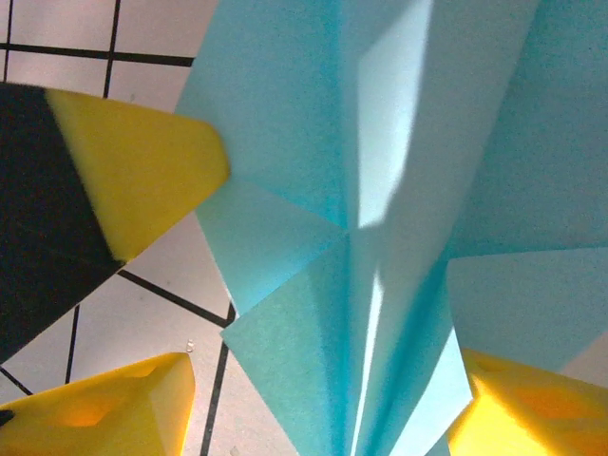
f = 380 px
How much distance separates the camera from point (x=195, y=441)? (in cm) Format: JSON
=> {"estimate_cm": 16.2}
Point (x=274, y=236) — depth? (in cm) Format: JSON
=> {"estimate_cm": 10.4}
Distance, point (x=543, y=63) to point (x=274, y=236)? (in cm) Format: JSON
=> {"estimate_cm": 8.4}
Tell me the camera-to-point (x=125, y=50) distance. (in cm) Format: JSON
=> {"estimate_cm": 17.4}
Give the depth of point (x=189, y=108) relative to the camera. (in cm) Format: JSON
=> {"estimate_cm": 10.6}
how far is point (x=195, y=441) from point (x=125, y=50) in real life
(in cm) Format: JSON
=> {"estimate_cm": 18.0}
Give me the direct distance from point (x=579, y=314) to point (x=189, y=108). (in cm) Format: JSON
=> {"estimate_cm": 11.8}
